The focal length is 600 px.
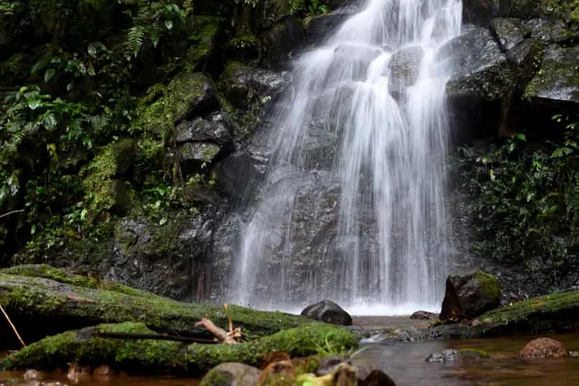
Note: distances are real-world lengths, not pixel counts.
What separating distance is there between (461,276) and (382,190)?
11.1 ft

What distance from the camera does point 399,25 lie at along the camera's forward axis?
1113 centimetres

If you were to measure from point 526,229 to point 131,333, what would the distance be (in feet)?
19.3

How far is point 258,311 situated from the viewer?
4596 millimetres

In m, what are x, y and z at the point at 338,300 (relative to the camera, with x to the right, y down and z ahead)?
(0.64, 1.38, 7.71)

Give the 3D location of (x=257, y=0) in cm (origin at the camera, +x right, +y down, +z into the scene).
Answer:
(-59, -360, 1102)

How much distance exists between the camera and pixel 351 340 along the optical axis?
316 centimetres

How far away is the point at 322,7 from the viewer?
1210 cm

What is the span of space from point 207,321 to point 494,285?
10.3 ft

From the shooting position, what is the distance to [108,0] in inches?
409

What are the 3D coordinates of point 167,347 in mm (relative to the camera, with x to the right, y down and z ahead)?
(-641, 817, 3231)

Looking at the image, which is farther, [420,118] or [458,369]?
[420,118]

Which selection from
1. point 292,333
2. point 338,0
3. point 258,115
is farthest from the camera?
point 338,0

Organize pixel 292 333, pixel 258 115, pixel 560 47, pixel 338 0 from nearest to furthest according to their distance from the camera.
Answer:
1. pixel 292 333
2. pixel 560 47
3. pixel 258 115
4. pixel 338 0

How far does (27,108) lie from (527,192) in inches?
299

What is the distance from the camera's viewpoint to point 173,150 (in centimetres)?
912

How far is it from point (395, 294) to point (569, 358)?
14.2ft

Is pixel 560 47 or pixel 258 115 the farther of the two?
pixel 258 115

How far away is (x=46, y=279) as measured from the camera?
4680 mm

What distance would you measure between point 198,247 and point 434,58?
15.9 ft

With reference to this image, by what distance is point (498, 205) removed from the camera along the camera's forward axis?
7.98 metres

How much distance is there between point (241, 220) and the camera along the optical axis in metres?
8.90

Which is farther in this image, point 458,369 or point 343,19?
point 343,19
